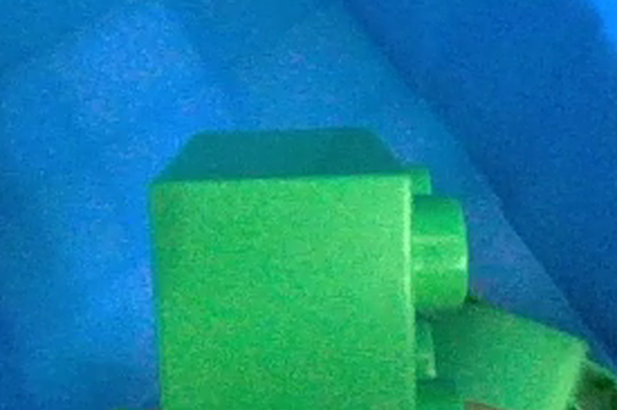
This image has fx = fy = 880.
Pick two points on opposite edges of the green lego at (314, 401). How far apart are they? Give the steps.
Actual size: about 2.4 cm
Edges: (162, 401), (452, 401)
Size in the image = 452 - 162 = 290 px
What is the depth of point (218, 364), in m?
0.066
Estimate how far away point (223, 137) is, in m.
0.085
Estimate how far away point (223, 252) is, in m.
0.065
